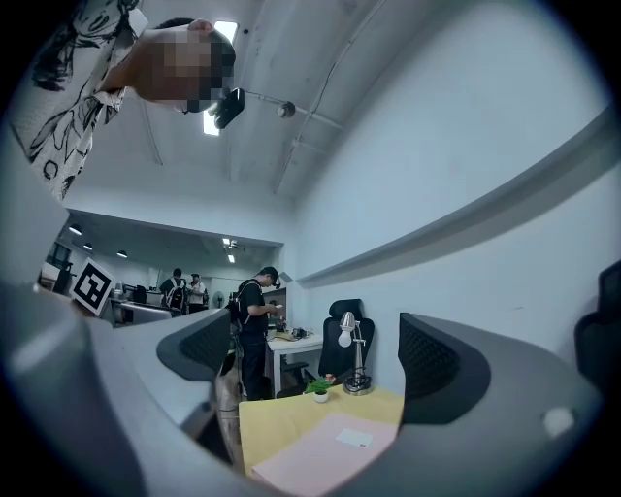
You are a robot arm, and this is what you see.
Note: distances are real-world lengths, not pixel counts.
Q1. Calculate the distance from the point at x=310, y=171 to the point at x=357, y=281. Use a full sentence.
A1. From the point at x=310, y=171 to the point at x=357, y=281 it is 1.88 m.

Q2. How much is the distance from the point at x=268, y=291 to the point at x=270, y=290? Use a full sentence.
A2. Measured in 3D, the distance from the point at x=268, y=291 to the point at x=270, y=290 is 0.26 m.

Q3. What's the z-distance of the point at x=357, y=281 from the camera? Use a full sentence.
A3. In this image, the depth of the point at x=357, y=281 is roughly 1.25 m.

Q4. What's the distance between the point at x=429, y=182 and the point at x=261, y=182? Use a full sentence.
A4. The distance from the point at x=429, y=182 to the point at x=261, y=182 is 2.77 m.

Q5. Check whether the distance from the camera to the point at x=261, y=182 exceeds 1 m. True or false?
A5. True

Q6. Where along the depth axis is the point at x=291, y=228, counting from the camera? Use a full sentence.
A6. From where the picture was taken, the point at x=291, y=228 is about 2.69 m away.

Q7. If you measured from the camera, would the point at x=310, y=171 or the point at x=268, y=291 be closer? Use a full sentence.
A7. Weighing the point at x=310, y=171 against the point at x=268, y=291 for camera distance, the nearer is the point at x=310, y=171.

Q8. Would the point at x=429, y=182 be farther from the viewpoint than the point at x=270, y=290? True or false?
A8. False

